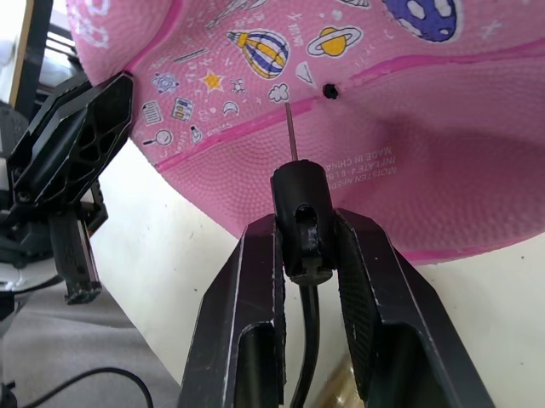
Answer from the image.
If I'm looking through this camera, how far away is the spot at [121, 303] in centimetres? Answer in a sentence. In this image, the depth of the spot at [121, 303] is roughly 39.0 cm.
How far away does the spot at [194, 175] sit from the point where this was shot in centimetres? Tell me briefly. The spot at [194, 175] is at a depth of 15.6 cm.
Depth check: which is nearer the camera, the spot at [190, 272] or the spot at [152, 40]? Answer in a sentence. Of the spot at [190, 272] and the spot at [152, 40], the lower depth value goes to the spot at [152, 40].
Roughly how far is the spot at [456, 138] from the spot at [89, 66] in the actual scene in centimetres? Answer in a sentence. The 3D distance between the spot at [456, 138] and the spot at [89, 66] comes to 12.5 cm.
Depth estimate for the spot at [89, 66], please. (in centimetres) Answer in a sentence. As far as I can tell, the spot at [89, 66] is 11.2 cm from the camera.
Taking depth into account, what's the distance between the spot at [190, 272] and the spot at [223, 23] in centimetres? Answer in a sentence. The estimated distance from the spot at [223, 23] to the spot at [190, 272] is 24.0 cm.
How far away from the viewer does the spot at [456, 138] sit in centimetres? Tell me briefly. The spot at [456, 138] is at a depth of 10.7 cm.
